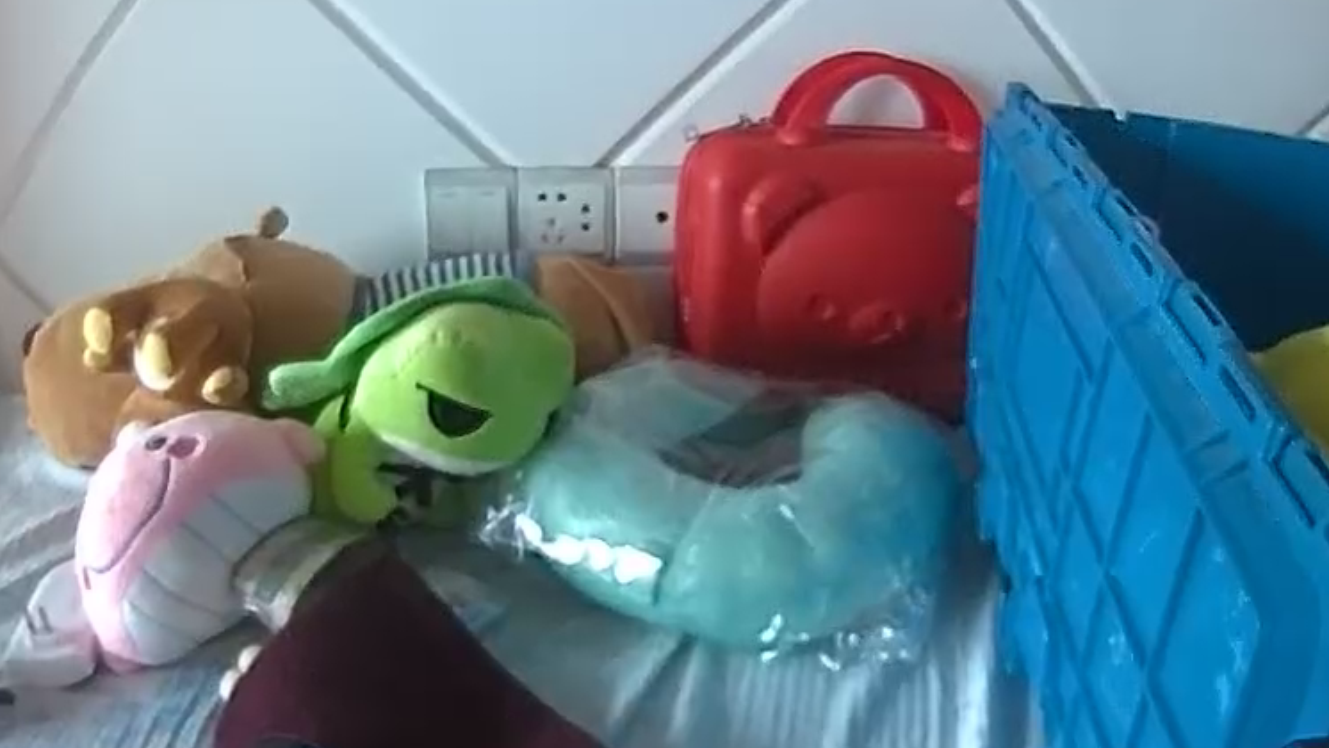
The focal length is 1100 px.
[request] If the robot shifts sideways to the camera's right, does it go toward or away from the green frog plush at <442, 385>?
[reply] Away from
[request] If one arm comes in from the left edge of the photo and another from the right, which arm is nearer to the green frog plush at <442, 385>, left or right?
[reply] Left
